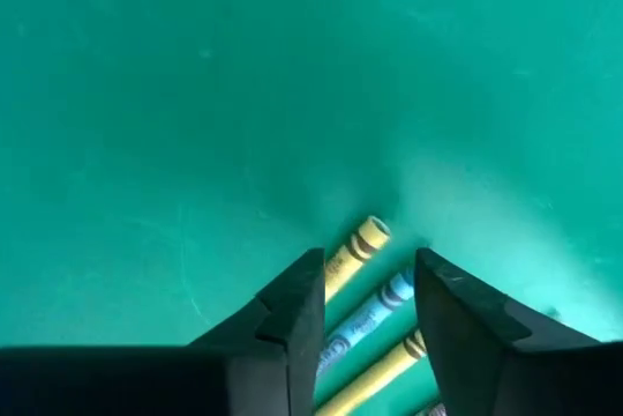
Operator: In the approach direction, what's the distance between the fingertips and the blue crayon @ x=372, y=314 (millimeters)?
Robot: 13 millimeters from the fingertips.
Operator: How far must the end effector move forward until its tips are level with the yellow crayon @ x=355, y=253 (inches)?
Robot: Around 0.4 inches forward.
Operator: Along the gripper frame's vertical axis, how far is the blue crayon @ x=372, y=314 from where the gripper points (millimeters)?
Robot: Move the gripper 26 millimeters down.
